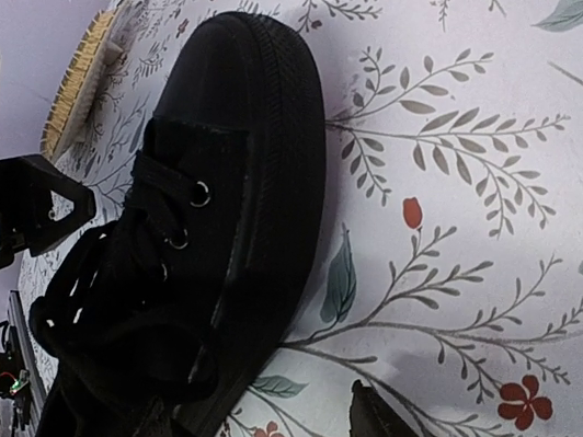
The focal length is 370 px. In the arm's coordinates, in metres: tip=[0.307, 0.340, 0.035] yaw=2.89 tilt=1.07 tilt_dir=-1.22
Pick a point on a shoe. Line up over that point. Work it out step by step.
Shoe: pixel (209, 252)
Where the gripper would land: (320, 397)
Gap right in the picture ≈ -0.013 m
Gap up in the picture ≈ 0.047 m
Picture right, in the arm's axes = (cos(yaw), sin(yaw)) = (cos(2.89), sin(2.89)) = (-0.969, 0.249)
Picture up, in the arm's axes = (-sin(yaw), cos(yaw)) = (-0.249, -0.969)
Move = gap right · picture right + gap up · picture up = -0.013 · (-0.969, 0.249) + 0.047 · (-0.249, -0.969) = (0.001, -0.049) m
New position = tip + move = (0.307, 0.340) + (0.001, -0.049) = (0.308, 0.291) m
Distance to move = √(0.001² + (-0.049)²) = 0.049 m
Lined up already (within 0.02 m)? 0.049 ≥ 0.02, so no
